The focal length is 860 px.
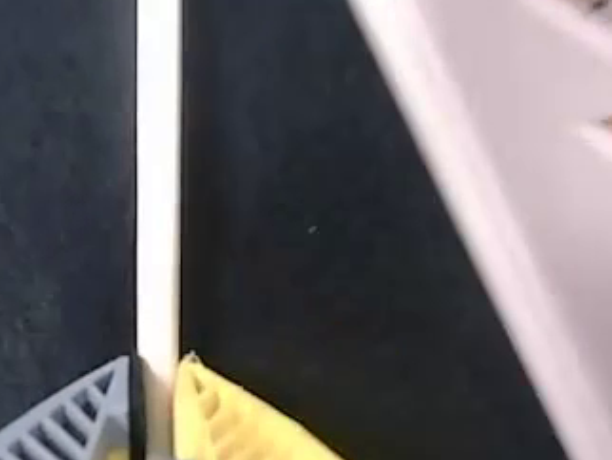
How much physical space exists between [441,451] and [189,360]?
0.049m

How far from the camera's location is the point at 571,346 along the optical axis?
0.499 feet

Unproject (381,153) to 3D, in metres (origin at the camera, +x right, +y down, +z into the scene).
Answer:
(0.013, -0.013, 0.150)

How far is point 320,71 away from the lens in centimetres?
14.7

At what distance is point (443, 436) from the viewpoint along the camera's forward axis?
152mm

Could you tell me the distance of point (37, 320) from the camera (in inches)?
5.42

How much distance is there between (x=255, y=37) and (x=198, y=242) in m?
0.036

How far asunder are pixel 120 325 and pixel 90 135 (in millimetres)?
32

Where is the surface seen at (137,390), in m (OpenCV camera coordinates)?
(-0.025, 0.024, 0.126)

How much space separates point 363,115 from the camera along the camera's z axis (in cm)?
14.9

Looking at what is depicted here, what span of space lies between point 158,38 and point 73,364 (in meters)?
0.055

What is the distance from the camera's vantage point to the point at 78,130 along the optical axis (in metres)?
0.139

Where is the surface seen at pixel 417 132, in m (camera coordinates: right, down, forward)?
(0.019, -0.017, 0.151)

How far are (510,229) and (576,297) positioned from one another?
0.050 ft

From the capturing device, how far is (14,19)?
137mm

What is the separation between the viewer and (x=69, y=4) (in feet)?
0.455

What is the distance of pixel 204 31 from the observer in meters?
0.144
